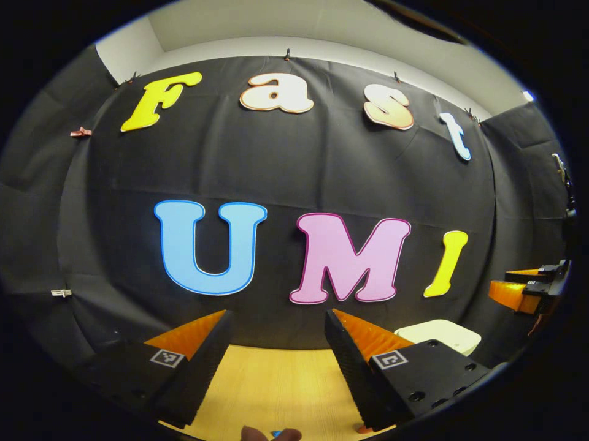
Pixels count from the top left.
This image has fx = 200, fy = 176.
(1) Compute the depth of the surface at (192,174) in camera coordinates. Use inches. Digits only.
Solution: 19.3
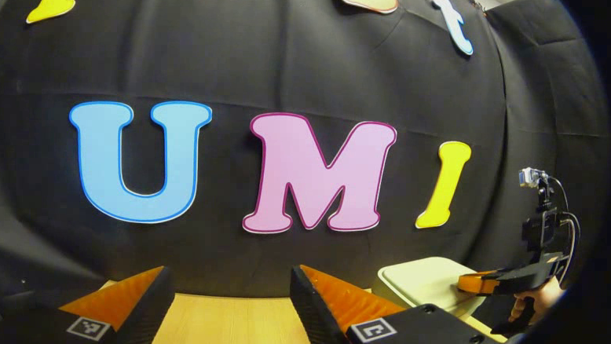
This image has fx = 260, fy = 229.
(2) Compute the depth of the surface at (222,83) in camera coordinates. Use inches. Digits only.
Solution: 18.6
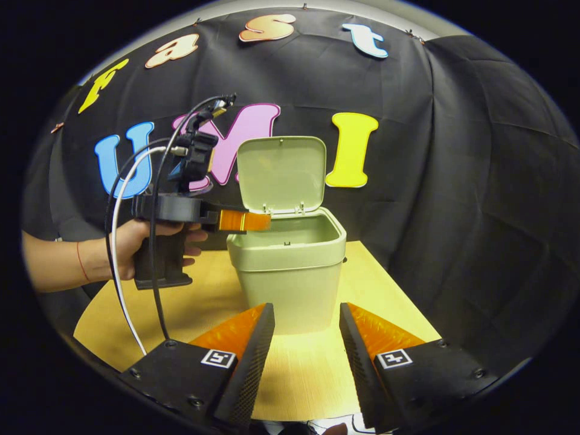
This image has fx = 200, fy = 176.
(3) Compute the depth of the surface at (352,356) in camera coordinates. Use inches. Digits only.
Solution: 3.1
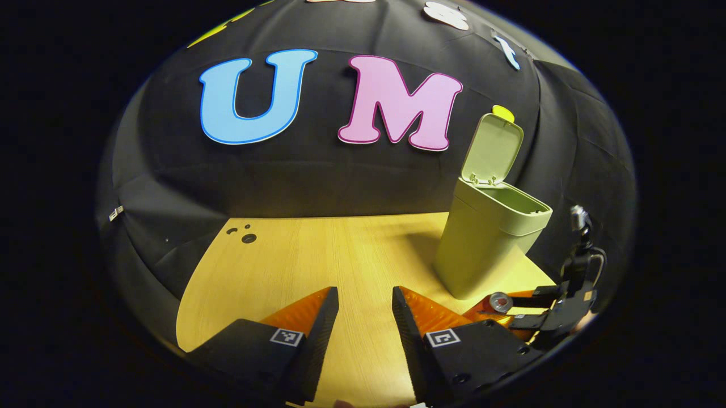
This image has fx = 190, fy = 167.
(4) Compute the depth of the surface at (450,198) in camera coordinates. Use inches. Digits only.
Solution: 27.1
